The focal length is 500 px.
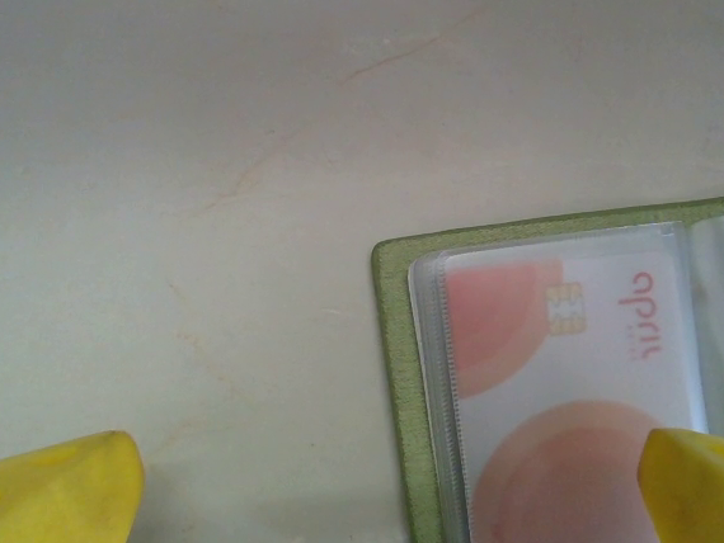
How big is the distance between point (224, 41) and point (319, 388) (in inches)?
3.35

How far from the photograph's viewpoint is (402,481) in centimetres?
11.8

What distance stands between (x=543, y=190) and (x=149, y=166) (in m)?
0.095

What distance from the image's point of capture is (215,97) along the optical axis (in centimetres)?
11.8

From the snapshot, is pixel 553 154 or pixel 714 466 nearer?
pixel 714 466

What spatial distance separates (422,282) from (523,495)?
5.2 cm

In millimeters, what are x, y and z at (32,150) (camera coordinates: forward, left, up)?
(114, 74, 27)

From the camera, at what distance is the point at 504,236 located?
12.0cm

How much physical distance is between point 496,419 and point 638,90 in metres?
0.092

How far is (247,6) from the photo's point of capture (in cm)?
11.9

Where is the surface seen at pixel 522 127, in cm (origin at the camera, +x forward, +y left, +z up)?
(12.4, -4.0, 3.6)

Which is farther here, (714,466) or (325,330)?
(325,330)

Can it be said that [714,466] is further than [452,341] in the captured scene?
No

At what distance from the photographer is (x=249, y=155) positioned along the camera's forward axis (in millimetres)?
118

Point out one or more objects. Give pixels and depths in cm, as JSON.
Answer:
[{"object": "small chip", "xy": [565, 308], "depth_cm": 11.0}]

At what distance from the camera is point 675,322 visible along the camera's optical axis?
0.112 metres

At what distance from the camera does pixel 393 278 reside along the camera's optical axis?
11.8cm

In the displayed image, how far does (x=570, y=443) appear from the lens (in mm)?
109
